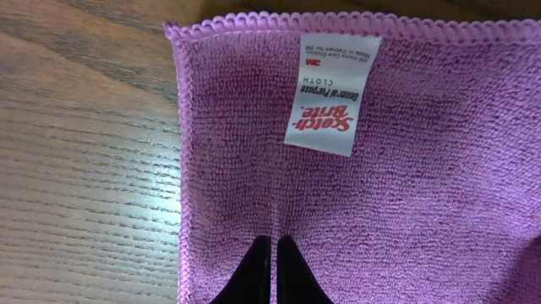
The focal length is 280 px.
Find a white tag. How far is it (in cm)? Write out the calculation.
Location: (336, 54)
Opposite edges: (323, 150), (341, 34)
Size in the image = √((341 − 323)² + (150 − 34)²) = 117 px
True size ≈ 3.7 cm
Depth = focal length × true size ÷ size in the image = 280 × 3.7 ÷ 117 = 8.9 cm
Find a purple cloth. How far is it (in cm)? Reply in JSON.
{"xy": [410, 216], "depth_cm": 10.3}
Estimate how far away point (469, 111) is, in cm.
9.2
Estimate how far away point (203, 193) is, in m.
0.095
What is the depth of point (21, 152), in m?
0.094
